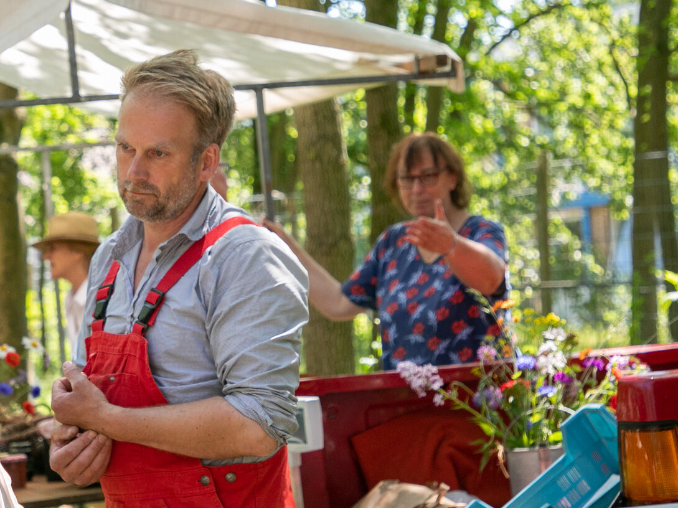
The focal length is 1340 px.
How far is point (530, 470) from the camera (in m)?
4.277
